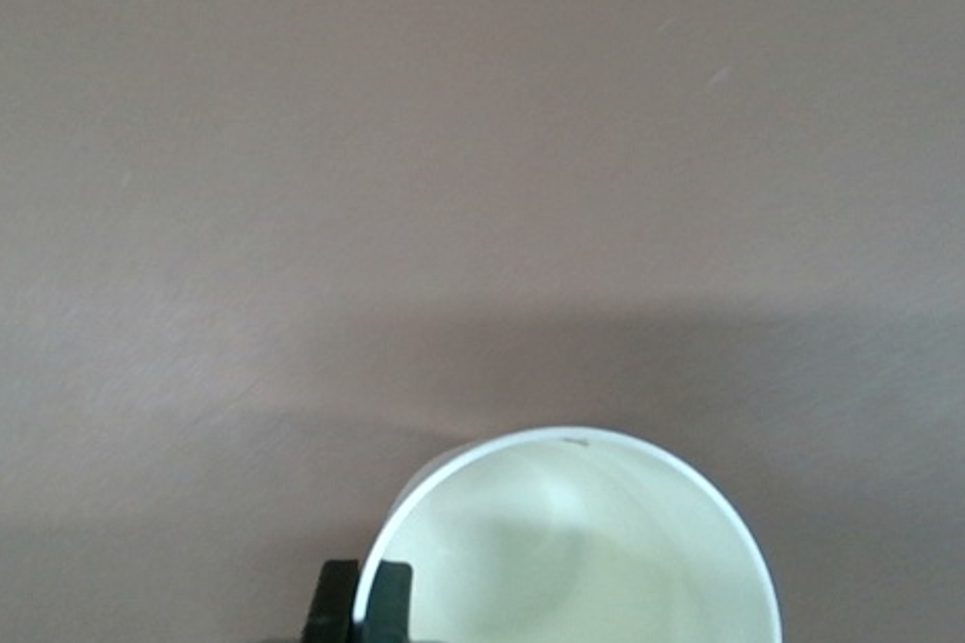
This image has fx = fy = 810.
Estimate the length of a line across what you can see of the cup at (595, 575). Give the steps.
Physical size ≈ 7.9 cm
Endpoints: (391, 509), (779, 635)
Size in pixels = sqrt((779 - 391)^2 + (635 - 509)^2) = 408 px
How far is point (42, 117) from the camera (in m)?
0.237
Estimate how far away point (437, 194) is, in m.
0.236
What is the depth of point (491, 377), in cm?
23.4
